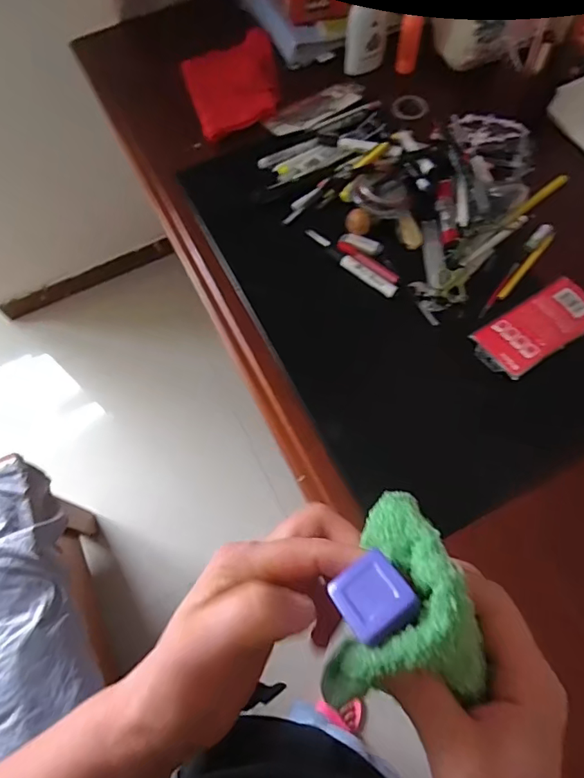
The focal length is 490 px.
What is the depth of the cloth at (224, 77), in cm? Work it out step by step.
Opposite edges: (191, 101), (276, 65)
Actual size across the view ≈ 16.2 cm
Size in the image = sqrt((276 - 191)^2 + (101 - 65)^2) = 92 px
Distance = focal length * actual size / size in the image = 490 * 16.2 / 92 = 86.3 cm
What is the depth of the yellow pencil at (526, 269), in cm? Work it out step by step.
Opposite edges: (554, 233), (498, 300)
Actual size across the view ≈ 12.1 cm
Size in the image = sqrt((554 - 498)^2 + (300 - 233)^2) = 87 px
Distance = focal length * actual size / size in the image = 490 * 12.1 / 87 = 68.1 cm
